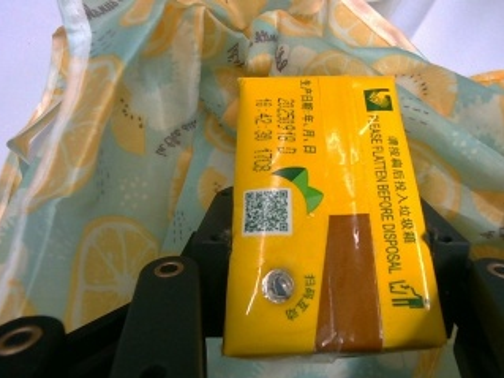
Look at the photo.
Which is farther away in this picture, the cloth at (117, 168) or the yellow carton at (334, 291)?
The cloth

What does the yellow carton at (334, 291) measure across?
4.2 centimeters

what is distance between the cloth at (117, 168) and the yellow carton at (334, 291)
9.0 centimeters

